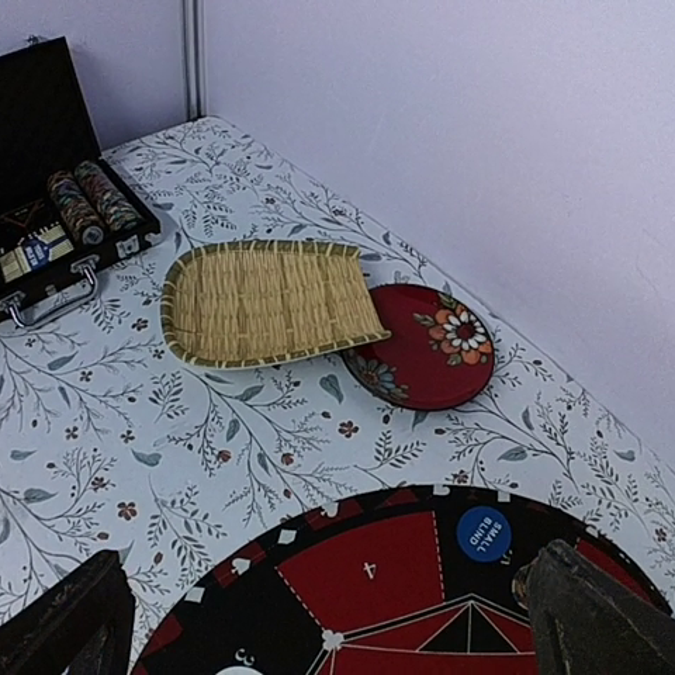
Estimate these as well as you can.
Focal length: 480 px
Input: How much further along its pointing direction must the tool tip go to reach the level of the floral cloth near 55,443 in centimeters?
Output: In the pointing direction, the distance still to close between the jaws and the floral cloth near 55,443 is 23.4 centimeters.
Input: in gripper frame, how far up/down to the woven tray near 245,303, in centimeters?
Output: The up/down move of the end effector in its own frame that lines it up with the woven tray near 245,303 is 9.1 centimeters down.
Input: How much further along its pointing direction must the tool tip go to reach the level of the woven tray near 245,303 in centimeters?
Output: In the pointing direction, the distance still to close between the jaws and the woven tray is 39.4 centimeters.
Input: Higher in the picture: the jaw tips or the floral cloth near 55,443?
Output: In the picture, the floral cloth near 55,443 appears higher than the jaw tips.
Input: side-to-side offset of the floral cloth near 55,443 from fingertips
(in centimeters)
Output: To line the gripper up with the floral cloth near 55,443, it needs to move 23.8 centimeters to the left.
